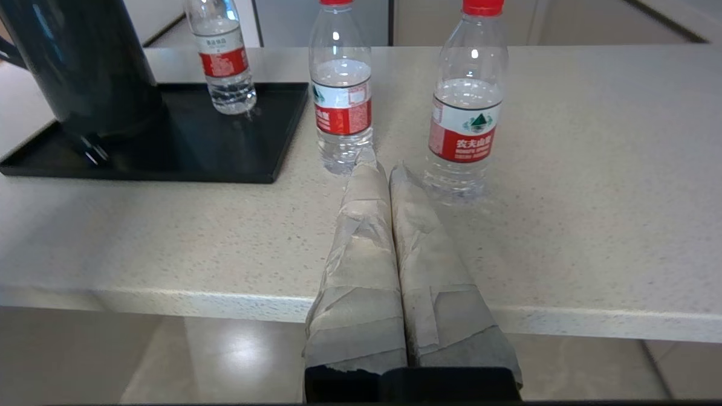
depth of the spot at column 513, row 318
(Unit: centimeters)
~32.9 cm
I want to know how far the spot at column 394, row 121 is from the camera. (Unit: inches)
~20.8 in
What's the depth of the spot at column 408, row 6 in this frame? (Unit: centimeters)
~172.6 cm
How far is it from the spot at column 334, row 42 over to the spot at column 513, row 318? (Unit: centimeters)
~28.9 cm
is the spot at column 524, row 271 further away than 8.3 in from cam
Yes
